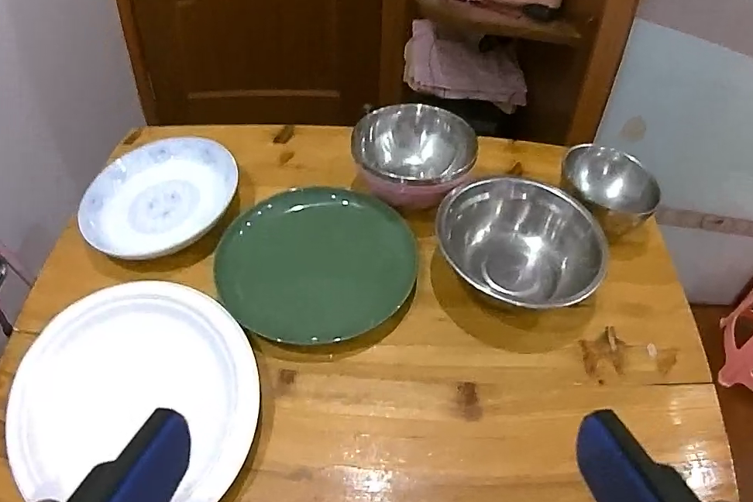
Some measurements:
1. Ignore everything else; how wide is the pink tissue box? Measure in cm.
Pink tissue box not visible.
